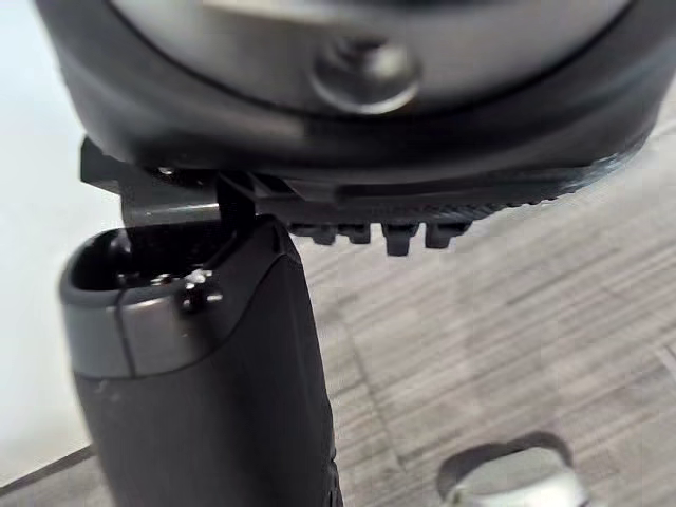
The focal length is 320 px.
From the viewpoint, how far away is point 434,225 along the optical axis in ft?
0.309

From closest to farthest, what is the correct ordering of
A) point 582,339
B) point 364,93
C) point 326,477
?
1. point 364,93
2. point 326,477
3. point 582,339

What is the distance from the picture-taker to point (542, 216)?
50.6cm

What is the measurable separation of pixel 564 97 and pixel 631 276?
1.858ft

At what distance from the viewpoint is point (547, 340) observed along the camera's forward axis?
47.1cm

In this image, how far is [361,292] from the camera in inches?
21.92

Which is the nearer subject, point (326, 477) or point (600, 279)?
point (326, 477)

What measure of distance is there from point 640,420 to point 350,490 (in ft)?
1.396

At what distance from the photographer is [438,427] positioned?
485mm

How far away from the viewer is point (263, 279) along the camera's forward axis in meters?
0.058

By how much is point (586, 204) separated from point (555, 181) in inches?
21.67

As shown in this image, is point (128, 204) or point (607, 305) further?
point (607, 305)

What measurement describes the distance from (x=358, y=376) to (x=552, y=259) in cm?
35.8

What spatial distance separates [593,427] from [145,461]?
0.574 m

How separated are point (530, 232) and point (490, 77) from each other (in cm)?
53.6

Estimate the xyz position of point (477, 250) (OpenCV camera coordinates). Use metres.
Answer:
(0.217, -0.012, 0.520)

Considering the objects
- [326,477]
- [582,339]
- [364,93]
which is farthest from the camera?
[582,339]

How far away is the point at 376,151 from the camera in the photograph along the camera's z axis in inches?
2.02

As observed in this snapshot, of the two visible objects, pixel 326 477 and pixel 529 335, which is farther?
pixel 529 335

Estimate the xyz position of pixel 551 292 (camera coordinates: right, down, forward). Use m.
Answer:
(0.313, 0.051, 0.483)

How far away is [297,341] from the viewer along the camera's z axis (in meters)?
0.066

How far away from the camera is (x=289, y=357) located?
6.3cm

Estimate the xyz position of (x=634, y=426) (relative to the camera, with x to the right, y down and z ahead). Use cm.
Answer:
(39.2, 22.7, 42.5)
